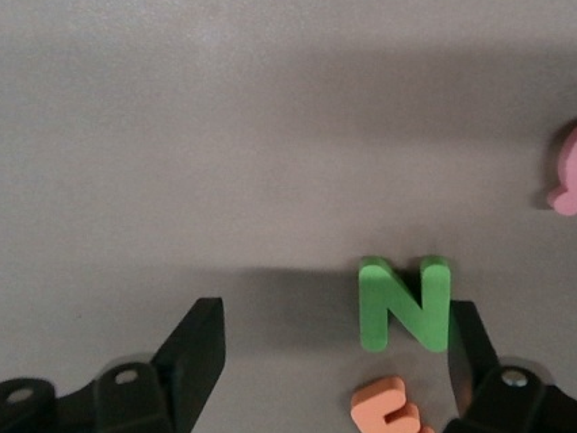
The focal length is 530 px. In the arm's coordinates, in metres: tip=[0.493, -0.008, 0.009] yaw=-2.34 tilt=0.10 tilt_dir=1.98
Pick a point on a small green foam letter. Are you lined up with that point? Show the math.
Small green foam letter: pixel (385, 295)
Going straight down, the gripper lands at: (339, 313)
Gap right in the image ≈ 0.016 m
Gap up in the image ≈ 0.010 m
Image right, in the arm's axes = (cos(yaw), sin(yaw)) = (cos(-2.34), sin(-2.34)) = (-0.696, -0.718)
Image up, in the arm's axes = (-sin(yaw), cos(yaw)) = (0.718, -0.696)
Move = gap right * image right + gap up * image up = 0.016 * (-0.696, -0.718) + 0.010 * (0.718, -0.696) = (-0.004, -0.018) m
New position = tip + move = (0.493, -0.008) + (-0.004, -0.018) = (0.489, -0.026) m
Length of the move = sqrt((-0.004)^2 + (-0.018)^2) = 0.018 m
Lined up (within 0.02 m)? 0.018 < 0.02, so yes
